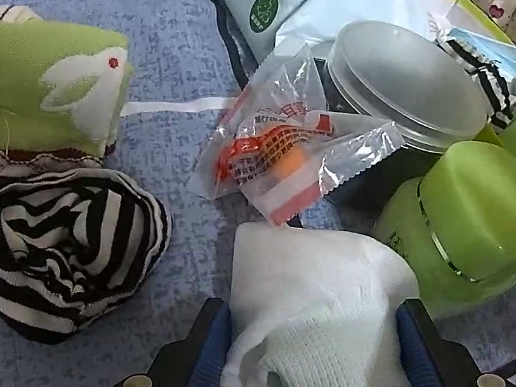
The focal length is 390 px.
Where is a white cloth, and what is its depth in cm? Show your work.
Position in the image: (317, 300)
Edge pixels: (234, 325), (397, 342)
Span in pixels = sqrt((397 - 234)^2 + (342 - 325)^2) = 164 px
True span: about 4.7 cm
Depth = focal length * true span / span in pixels = 390 * 4.7 / 164 = 11.2 cm
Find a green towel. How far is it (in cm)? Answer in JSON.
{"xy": [0, 105], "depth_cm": 9.1}
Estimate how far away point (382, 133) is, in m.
0.117
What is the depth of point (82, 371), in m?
0.099
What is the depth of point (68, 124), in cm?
11.1
